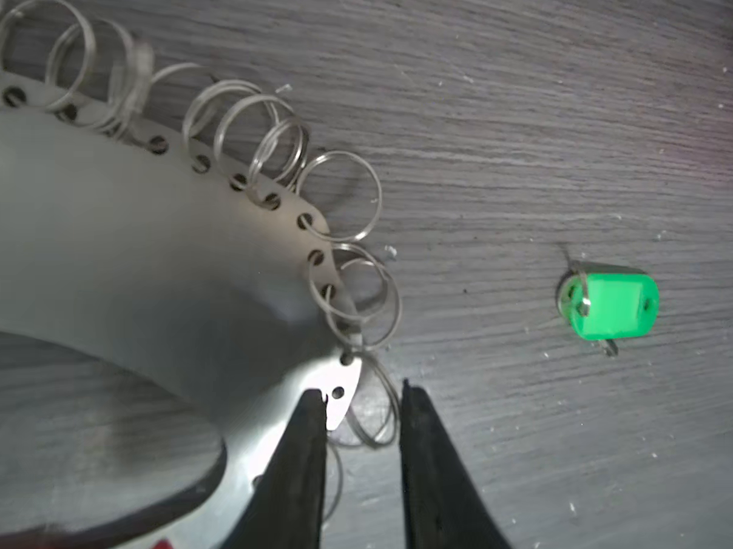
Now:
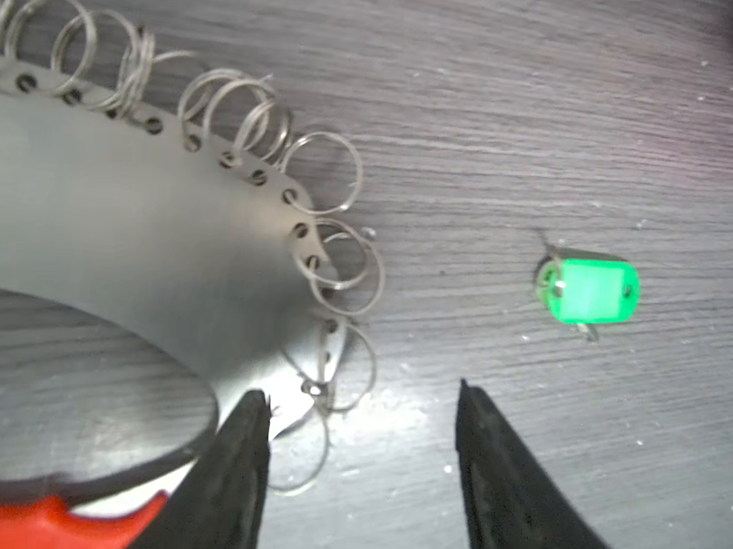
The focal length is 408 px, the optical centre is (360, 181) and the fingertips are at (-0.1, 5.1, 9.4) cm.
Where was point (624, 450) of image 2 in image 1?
[640, 463]
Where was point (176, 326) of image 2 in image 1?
[182, 364]
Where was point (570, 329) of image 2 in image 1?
[590, 345]
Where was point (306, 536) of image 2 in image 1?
out of view
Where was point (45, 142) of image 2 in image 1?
[35, 164]
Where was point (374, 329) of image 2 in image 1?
[394, 352]
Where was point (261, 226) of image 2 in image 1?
[274, 253]
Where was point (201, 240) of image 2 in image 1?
[210, 270]
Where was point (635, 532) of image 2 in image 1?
[647, 544]
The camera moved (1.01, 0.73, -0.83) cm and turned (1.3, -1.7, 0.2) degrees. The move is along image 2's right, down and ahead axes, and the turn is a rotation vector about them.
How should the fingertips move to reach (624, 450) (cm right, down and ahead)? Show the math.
In image 1: (640, 463)
Lens distortion: small
Corrected for the turn = (640, 463) rotated by (-1.3, 1.7, -0.2) degrees = (664, 482)
Parallax in x = 664 - 624 = 40 px
Pixels from centre = 664 - 360 = 304 px
Depth = (focal length * move right - pixels from centre * move ahead) / parallax = (408 * 1.01 - 304 * (-0.83)) / 40 = (412.08 - (-252.32)) / 40 = 664.4 / 40 = 16.6 cm
Right of the camera ~ 10.7 cm
Down from the camera ~ 10.3 cm
From the fingertips = (right, down, depth) - fingertips = (10.7, 10.3, 16.6) - (-0.1, 5.1, 9.4) = (10.8, 5.2, 7.2) cm
Between the fingers? no
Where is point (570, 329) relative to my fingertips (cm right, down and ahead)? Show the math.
In image 1: (590, 345)
Lens distortion: small
Corrected for the turn = (590, 345) rotated by (-1.3, 1.7, -0.2) degrees = (609, 358)
Parallax in x = 609 - 570 = 39 px
Pixels from centre = 609 - 360 = 249 px
Depth = (focal length * move right - pixels from centre * move ahead) / parallax = (408 * 1.01 - 249 * (-0.83)) / 39 = (412.08 - (-206.67)) / 39 = 618.75 / 39 = 15.9 cm
Right of the camera ~ 8.2 cm
Down from the camera ~ 5.4 cm
From the fingertips = (right, down, depth) - fingertips = (8.2, 5.4, 15.9) - (-0.1, 5.1, 9.4) = (8.3, 0.3, 6.5) cm
Between the fingers? no
